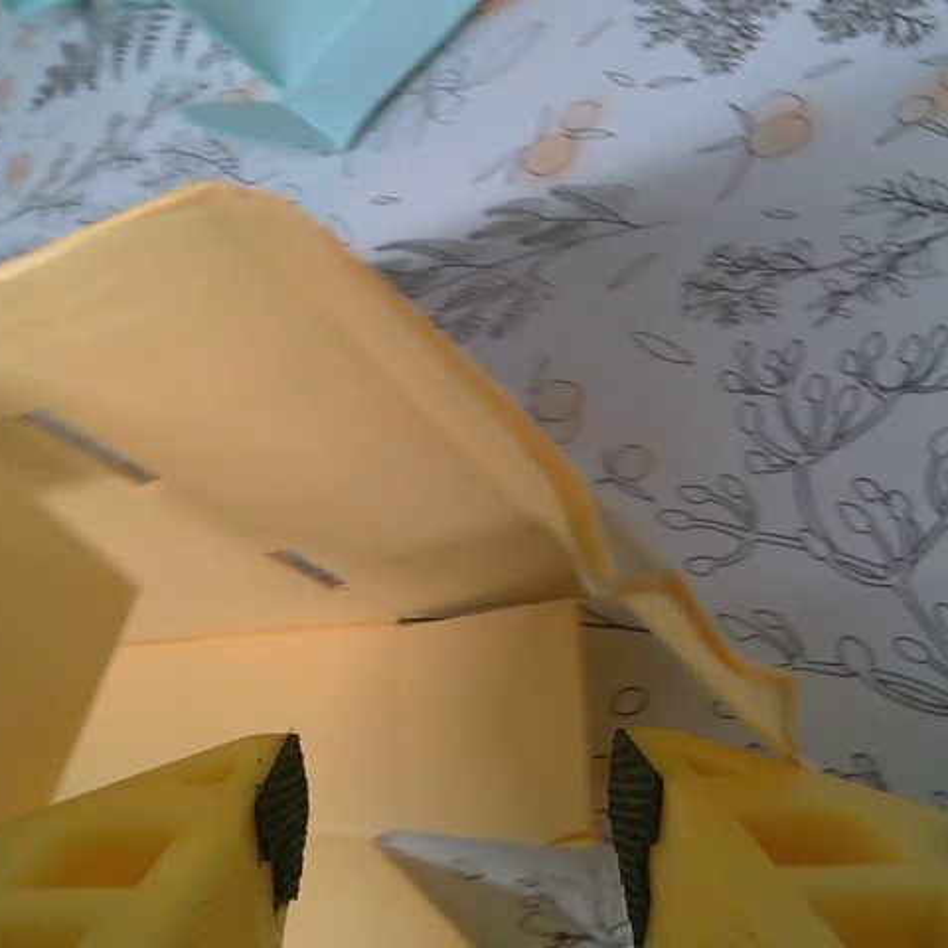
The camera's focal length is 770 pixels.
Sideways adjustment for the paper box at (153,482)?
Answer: From here, 4.3 centimetres to the left.
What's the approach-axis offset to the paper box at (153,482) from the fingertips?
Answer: 2.8 centimetres ahead.
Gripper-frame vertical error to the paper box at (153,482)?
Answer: That's 2.5 centimetres up, gripper frame.
